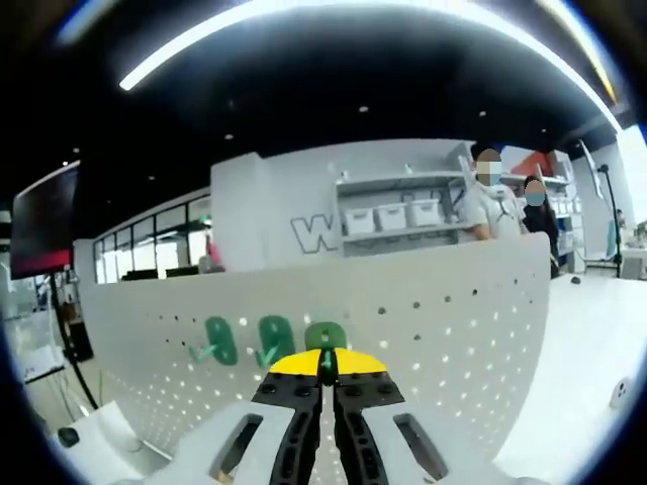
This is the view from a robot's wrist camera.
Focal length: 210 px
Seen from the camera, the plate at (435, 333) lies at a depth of 0.14 m.
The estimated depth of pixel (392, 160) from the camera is 2.59 m.
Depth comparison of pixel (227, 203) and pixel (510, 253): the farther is pixel (227, 203).
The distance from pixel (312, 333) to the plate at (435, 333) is 0.09 m.
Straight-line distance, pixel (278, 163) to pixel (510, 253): 2.97 m.
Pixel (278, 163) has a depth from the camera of 2.72 m.
